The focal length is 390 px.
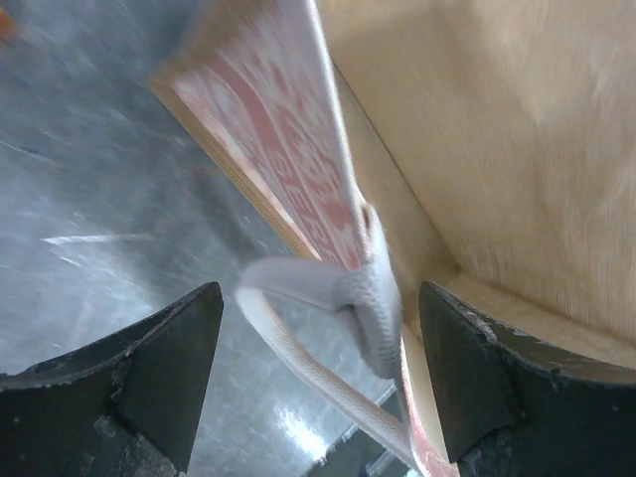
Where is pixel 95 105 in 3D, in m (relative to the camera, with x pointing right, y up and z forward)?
(-0.158, 0.091, 0.266)

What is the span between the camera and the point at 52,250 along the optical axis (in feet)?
0.89

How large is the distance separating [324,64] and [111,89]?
25.6 centimetres

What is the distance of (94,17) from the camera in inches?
10.08

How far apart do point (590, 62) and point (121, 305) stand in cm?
34.1

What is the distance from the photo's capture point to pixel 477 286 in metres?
0.40

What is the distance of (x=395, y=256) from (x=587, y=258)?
16.9 centimetres

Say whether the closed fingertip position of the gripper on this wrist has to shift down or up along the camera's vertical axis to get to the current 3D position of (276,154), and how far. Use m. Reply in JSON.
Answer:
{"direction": "up", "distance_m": 0.062}

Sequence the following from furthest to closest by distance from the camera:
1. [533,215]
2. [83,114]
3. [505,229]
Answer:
[505,229]
[533,215]
[83,114]

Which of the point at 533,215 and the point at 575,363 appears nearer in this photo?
the point at 575,363

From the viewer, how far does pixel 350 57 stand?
1.008 ft

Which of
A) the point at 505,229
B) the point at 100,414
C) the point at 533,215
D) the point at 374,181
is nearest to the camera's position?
the point at 100,414

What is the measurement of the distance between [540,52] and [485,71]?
34mm

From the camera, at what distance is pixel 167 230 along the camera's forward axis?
0.988ft

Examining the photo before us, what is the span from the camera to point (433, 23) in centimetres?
23.3

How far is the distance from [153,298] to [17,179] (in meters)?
0.12

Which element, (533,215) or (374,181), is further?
(374,181)

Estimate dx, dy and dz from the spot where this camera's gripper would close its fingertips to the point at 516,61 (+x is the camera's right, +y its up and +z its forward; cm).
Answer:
(11.1, 11.9, 6.7)

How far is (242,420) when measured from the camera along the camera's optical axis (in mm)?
362

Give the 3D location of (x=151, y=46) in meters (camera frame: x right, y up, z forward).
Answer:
(-0.123, 0.136, 0.273)

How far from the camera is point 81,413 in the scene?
6.2 centimetres

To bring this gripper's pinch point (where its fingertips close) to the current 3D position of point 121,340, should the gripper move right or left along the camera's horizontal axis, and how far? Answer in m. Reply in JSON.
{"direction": "left", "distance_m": 0.045}

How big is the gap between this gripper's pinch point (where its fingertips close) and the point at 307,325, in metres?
0.23

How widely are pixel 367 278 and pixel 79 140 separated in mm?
260

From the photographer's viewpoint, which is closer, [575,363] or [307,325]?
[575,363]

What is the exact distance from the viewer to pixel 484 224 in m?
0.34

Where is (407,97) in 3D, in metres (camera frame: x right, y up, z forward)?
(0.066, 0.110, 0.303)
